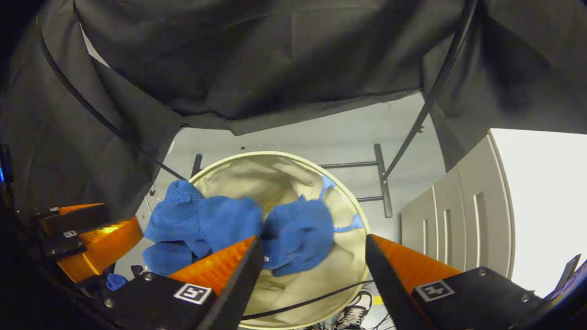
### Is the surface at [418, 13] nearer the camera than the surface at [259, 94], or is it the reverse?
The surface at [418, 13]

### camera to the surface at [192, 276] distance pls
Roughly is fine.
10 centimeters

### How far away from the viewer does the surface at [398, 216] sit? Roughly is fine.
77 centimeters

### I need the depth offset of the surface at [391, 117] relative to the surface at [416, 77], please. Roughly is fine.
14 centimeters

### Looking at this photo, what's the depth of the surface at [218, 43]? Roughly is fine.
70 centimeters

### Tell me the distance between the surface at [398, 216] and the surface at [391, 117]. Roughly is fine.
55 centimeters

